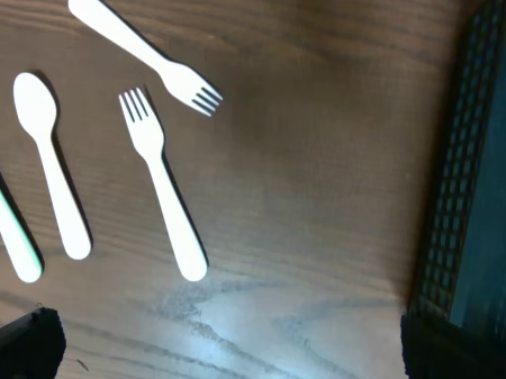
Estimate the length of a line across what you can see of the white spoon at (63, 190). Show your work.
True span ≈ 16.5 cm
Edge pixels: (24, 72), (85, 255)
Span in the image = √((85 − 24)² + (255 − 72)²) = 193 px
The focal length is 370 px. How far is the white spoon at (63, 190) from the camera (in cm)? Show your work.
Distance = focal length × true span ÷ span in the image = 370 × 16.5 ÷ 193 = 31.6 cm
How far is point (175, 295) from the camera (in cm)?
30.3
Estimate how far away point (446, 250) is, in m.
0.25
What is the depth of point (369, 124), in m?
0.29
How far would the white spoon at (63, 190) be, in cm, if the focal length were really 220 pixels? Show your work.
Distance = focal length × true span ÷ span in the image = 220 × 16.5 ÷ 193 = 18.8 cm
